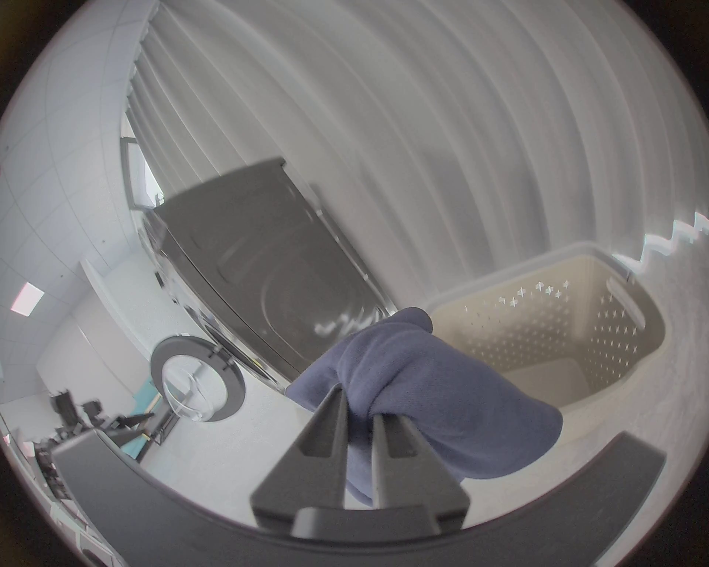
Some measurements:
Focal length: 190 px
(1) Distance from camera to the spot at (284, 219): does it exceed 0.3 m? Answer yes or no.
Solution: Yes
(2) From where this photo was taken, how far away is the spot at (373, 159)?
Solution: About 0.517 m
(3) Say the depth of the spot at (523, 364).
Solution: About 0.404 m
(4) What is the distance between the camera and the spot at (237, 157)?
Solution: About 0.707 m
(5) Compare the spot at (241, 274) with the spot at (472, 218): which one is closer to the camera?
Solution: The spot at (241, 274)
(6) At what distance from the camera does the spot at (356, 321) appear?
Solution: About 0.547 m
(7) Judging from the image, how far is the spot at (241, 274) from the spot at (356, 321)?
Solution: About 0.331 m
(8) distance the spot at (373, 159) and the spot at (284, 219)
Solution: About 0.321 m
